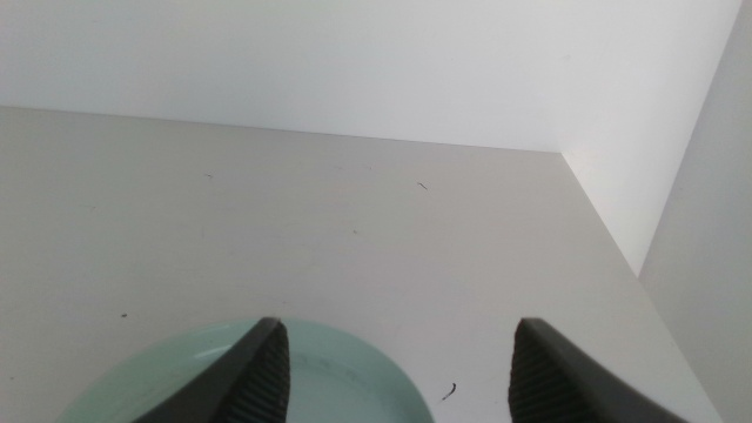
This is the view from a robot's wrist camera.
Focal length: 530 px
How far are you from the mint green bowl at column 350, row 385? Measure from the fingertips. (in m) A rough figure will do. Around 0.21 m.
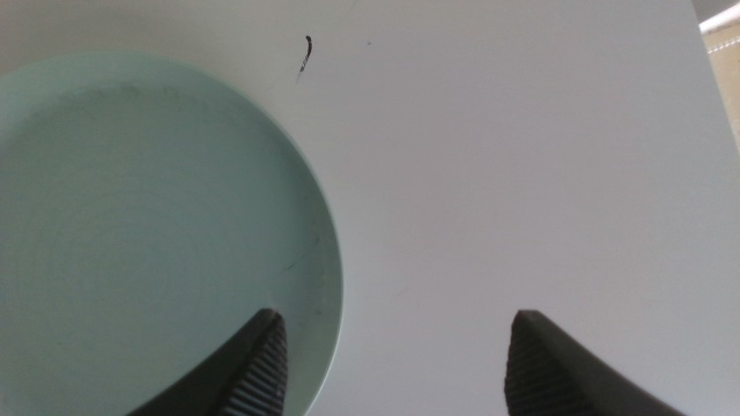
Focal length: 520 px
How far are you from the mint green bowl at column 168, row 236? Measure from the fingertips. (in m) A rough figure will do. Around 0.15 m.
